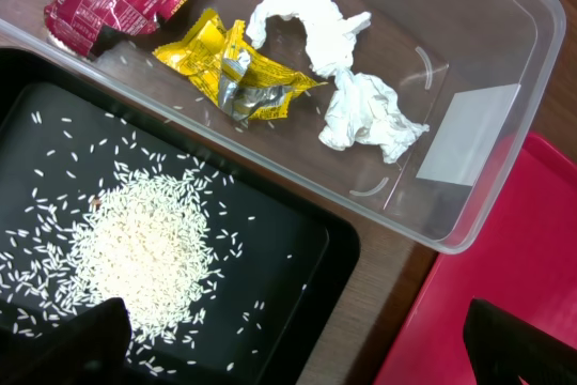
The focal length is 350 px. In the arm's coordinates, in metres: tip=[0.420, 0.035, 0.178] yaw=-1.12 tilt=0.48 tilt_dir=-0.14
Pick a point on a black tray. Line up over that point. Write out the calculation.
Black tray: pixel (13, 85)
Spot straight below the gripper: (233, 222)
Offset right in the picture ≈ -0.140 m
Offset up in the picture ≈ 0.094 m
Picture right, in the arm's axes = (cos(yaw), sin(yaw)) = (cos(-1.12), sin(-1.12)) = (0.436, -0.900)
Picture up, in the arm's axes = (-sin(yaw), cos(yaw)) = (0.900, 0.436)
Move = offset right · picture right + offset up · picture up = -0.140 · (0.436, -0.900) + 0.094 · (0.900, 0.436) = (0.024, 0.167) m
Target = tip + move = (0.420, 0.035) + (0.024, 0.167) = (0.444, 0.202) m
Distance to move = √(0.024² + 0.167²) = 0.169 m
Already lined up (within 0.02 m)? 0.169 ≥ 0.02, so no
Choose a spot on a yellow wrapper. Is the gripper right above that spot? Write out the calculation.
Yellow wrapper: pixel (248, 83)
Spot straight below the gripper: (233, 222)
Offset right in the picture ≈ 0.008 m
Offset up in the picture ≈ 0.101 m
Picture right, in the arm's axes = (cos(yaw), sin(yaw)) = (cos(-1.12), sin(-1.12)) = (0.436, -0.900)
Picture up, in the arm's axes = (-sin(yaw), cos(yaw)) = (0.900, 0.436)
Move = offset right · picture right + offset up · picture up = 0.008 · (0.436, -0.900) + 0.101 · (0.900, 0.436) = (0.094, 0.037) m
Target = tip + move = (0.420, 0.035) + (0.094, 0.037) = (0.514, 0.072) m
Distance to move = √(0.094² + 0.037²) = 0.101 m
Lined up (within 0.02 m)? 0.101 ≥ 0.02, so no
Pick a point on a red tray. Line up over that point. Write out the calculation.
Red tray: pixel (549, 263)
Spot straight below the gripper: (233, 222)
Offset right in the picture ≈ 0.340 m
Offset up in the picture ≈ -0.057 m
Picture right, in the arm's axes = (cos(yaw), sin(yaw)) = (cos(-1.12), sin(-1.12)) = (0.436, -0.900)
Picture up, in the arm's axes = (-sin(yaw), cos(yaw)) = (0.900, 0.436)
Move = offset right · picture right + offset up · picture up = 0.340 · (0.436, -0.900) + (-0.057) · (0.900, 0.436) = (0.097, -0.331) m
Target = tip + move = (0.420, 0.035) + (0.097, -0.331) = (0.517, -0.296) m
Distance to move = √(0.097² + (-0.331)²) = 0.345 m
Already lined up (within 0.02 m)? 0.345 ≥ 0.02, so no
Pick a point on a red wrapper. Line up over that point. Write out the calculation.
Red wrapper: pixel (77, 17)
Spot straight below the gripper: (233, 222)
Offset right in the picture ≈ -0.098 m
Offset up in the picture ≈ 0.135 m
Picture right, in the arm's axes = (cos(yaw), sin(yaw)) = (cos(-1.12), sin(-1.12)) = (0.436, -0.900)
Picture up, in the arm's axes = (-sin(yaw), cos(yaw)) = (0.900, 0.436)
Move = offset right · picture right + offset up · picture up = -0.098 · (0.436, -0.900) + 0.135 · (0.900, 0.436) = (0.079, 0.147) m
Target = tip + move = (0.420, 0.035) + (0.079, 0.147) = (0.499, 0.182) m
Distance to move = √(0.079² + 0.147²) = 0.167 m
Already lined up (within 0.02 m)? 0.167 ≥ 0.02, so no
